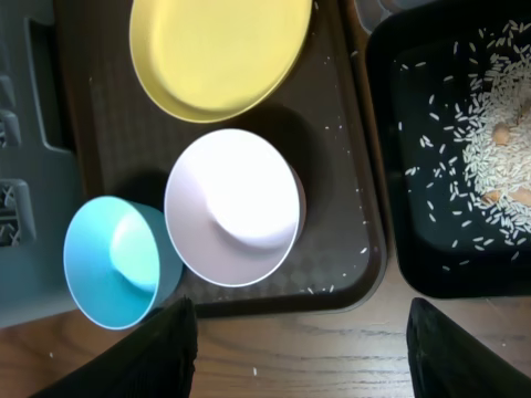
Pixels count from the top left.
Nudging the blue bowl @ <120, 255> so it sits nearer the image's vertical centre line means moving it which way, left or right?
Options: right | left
right
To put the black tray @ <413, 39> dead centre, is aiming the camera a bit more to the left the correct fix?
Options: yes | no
no
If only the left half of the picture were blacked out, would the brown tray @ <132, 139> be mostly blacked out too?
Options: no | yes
yes
